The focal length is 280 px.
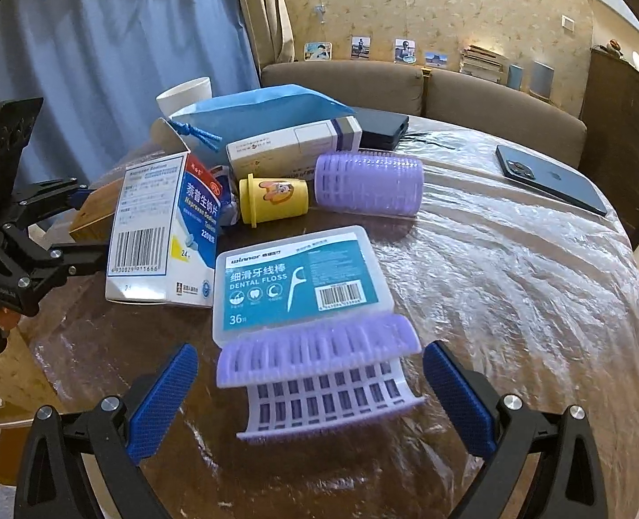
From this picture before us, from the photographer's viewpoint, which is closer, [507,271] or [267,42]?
[507,271]

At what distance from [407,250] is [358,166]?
61mm

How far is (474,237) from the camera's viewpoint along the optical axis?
16.0 cm

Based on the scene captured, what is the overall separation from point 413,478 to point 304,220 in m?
0.161

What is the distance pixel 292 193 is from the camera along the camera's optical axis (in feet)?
0.555

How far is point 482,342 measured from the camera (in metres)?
0.116

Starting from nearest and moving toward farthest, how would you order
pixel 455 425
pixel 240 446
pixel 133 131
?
pixel 455 425
pixel 240 446
pixel 133 131

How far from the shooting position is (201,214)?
0.132m

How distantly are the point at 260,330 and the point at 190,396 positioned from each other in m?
0.055

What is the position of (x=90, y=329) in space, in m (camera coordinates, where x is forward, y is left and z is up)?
(0.139, 0.162, -0.048)

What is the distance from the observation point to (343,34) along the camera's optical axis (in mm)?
1221

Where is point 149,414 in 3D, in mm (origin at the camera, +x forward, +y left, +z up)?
(63, 52, -47)

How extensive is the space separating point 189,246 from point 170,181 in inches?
1.38

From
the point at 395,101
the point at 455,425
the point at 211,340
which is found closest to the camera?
the point at 455,425

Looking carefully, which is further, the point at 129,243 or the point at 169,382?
the point at 129,243

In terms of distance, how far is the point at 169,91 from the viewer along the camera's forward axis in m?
0.318

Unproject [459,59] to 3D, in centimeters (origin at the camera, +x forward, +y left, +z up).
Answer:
(107.7, -77.9, 111.9)

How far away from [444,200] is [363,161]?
0.225 feet

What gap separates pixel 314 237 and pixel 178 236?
2.60 inches

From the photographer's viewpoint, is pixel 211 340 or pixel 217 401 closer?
pixel 217 401

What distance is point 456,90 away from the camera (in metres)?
1.032

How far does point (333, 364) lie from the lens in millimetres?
88

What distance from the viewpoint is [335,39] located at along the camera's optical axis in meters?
1.253
